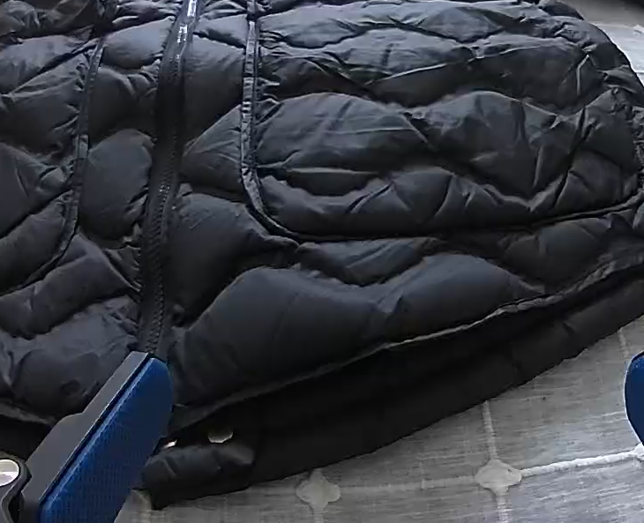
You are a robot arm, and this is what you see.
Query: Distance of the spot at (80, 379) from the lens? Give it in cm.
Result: approx. 20 cm
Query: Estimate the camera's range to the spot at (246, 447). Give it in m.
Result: approx. 0.20 m
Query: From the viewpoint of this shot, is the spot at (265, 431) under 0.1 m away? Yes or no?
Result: no
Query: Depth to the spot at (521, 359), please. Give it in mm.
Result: approx. 216 mm
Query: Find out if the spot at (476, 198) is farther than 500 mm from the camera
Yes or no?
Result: no
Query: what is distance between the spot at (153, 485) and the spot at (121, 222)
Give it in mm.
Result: approx. 111 mm
